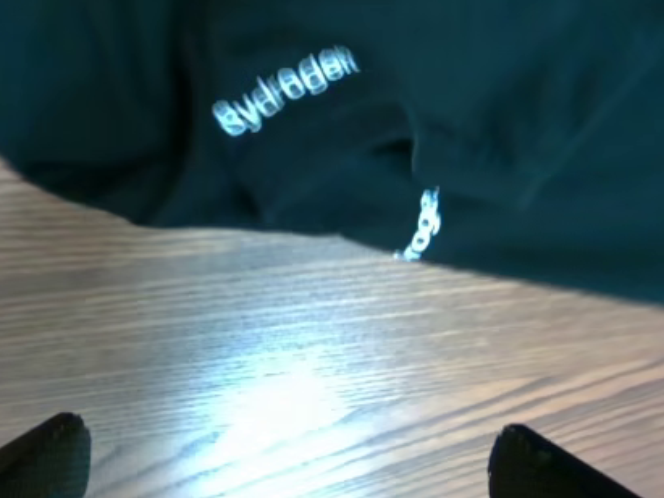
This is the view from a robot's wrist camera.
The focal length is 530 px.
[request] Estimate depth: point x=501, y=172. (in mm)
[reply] That's 242 millimeters.
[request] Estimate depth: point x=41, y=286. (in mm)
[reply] That's 217 millimeters.
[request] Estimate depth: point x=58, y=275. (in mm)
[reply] That's 218 millimeters.
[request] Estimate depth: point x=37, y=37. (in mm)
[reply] That's 181 millimeters.
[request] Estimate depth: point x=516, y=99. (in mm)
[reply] That's 233 millimeters.
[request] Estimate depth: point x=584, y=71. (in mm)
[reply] That's 241 millimeters.
